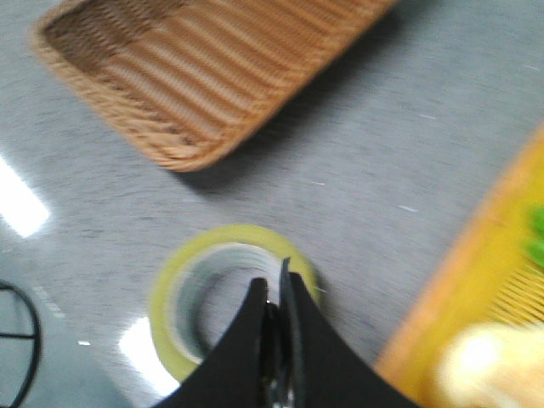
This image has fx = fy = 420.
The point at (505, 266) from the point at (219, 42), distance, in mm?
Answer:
328 millimeters
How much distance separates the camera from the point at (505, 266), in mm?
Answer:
293 millimeters
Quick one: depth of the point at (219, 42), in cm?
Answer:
43.1 centimeters
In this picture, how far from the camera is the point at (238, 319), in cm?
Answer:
9.0 centimeters
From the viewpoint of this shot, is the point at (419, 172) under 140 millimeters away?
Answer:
no
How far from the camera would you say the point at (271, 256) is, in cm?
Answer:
28.7 centimeters
